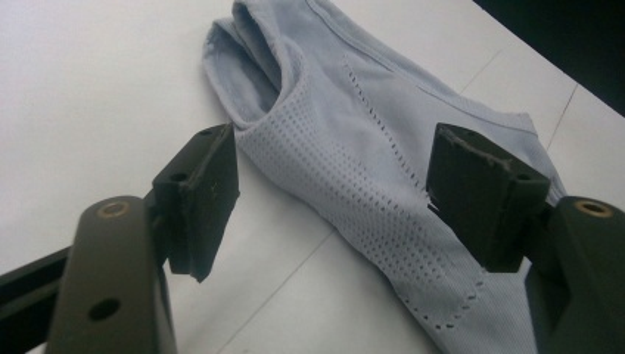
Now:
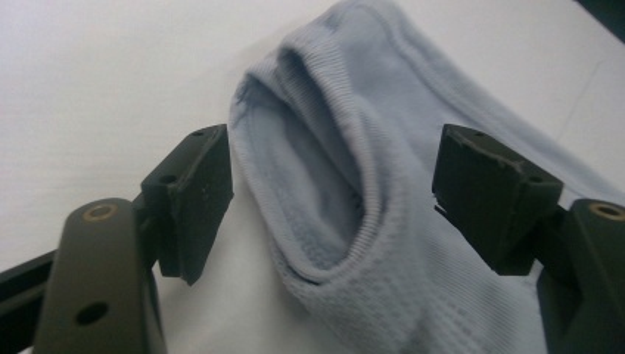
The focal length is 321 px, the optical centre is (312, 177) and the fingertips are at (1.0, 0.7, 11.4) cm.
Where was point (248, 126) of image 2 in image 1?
[215, 61]
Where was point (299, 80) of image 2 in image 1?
[249, 28]
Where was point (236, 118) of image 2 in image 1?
[206, 53]
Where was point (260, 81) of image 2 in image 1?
[222, 28]
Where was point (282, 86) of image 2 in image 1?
[237, 32]
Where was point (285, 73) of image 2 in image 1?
[238, 22]
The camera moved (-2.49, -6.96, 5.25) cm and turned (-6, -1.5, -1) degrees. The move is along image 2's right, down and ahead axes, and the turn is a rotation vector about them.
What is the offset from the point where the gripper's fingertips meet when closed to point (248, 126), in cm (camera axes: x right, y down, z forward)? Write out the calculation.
In image 1: (215, 61)
Lens distortion: small
Without the rotation = (215, 61) rotated by (6, 1.5, 1) degrees = (222, 21)
Shift in y = 21 - 126 = -105 px
Pixels from centre = 21 - 177 = -156 px
Depth = (focal length × move down - pixels from centre × move ahead) / shift = (321 × (-6.96) - (-156) × 5.25) / (-105) = (-2234.16 - (-819)) / (-105) = -1415.16 / (-105) = 13.5 cm
Right of the camera = (x - centre x) × depth / focal length = (248 - 312) × 13.5 / 321 = -2.7 cm
Down from the camera = (y - centre y) × depth / focal length = (126 - 177) × 13.5 / 321 = -2.1 cm
Offset = (right, down, depth) - fingertips = (-2.7, -2.1, 13.5) - (1.0, 0.7, 11.4) = (-3.7, -2.8, 2.1) cm
Between the fingers? no
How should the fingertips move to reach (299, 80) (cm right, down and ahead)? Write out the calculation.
In image 1: (249, 28)
Lens distortion: small
Without the rotation = (249, 28) rotated by (6, 1.5, 1) degrees = (257, -15)
Shift in y = -15 - 80 = -95 px
Pixels from centre = -15 - 177 = -192 px
Depth = (focal length × move down - pixels from centre × move ahead) / shift = (321 × (-6.96) - (-192) × 5.25) / (-95) = (-2234.16 - (-1008)) / (-95) = -1226.16 / (-95) = 12.9 cm
Right of the camera = (x - centre x) × depth / focal length = (299 - 312) × 12.9 / 321 = -0.5 cm
Down from the camera = (y - centre y) × depth / focal length = (80 - 177) × 12.9 / 321 = -3.9 cm
Offset = (right, down, depth) - fingertips = (-0.5, -3.9, 12.9) - (1.0, 0.7, 11.4) = (-1.5, -4.6, 1.5) cm
Between the fingers? no
